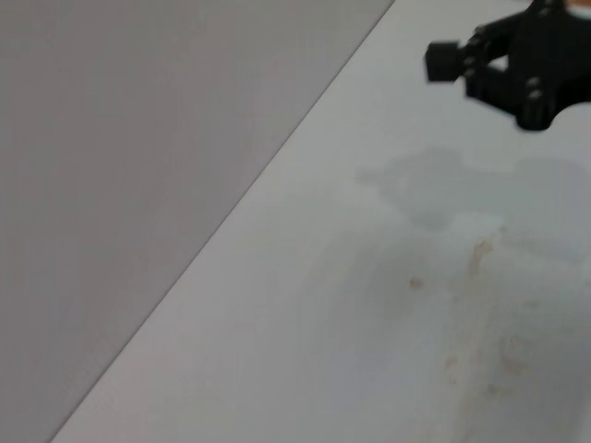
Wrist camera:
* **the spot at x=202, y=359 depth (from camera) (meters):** 0.39
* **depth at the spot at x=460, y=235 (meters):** 0.42
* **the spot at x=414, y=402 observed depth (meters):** 0.35
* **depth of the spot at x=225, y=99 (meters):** 0.43
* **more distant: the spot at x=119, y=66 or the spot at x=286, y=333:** spot at x=286, y=333
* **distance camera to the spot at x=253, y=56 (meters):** 0.44
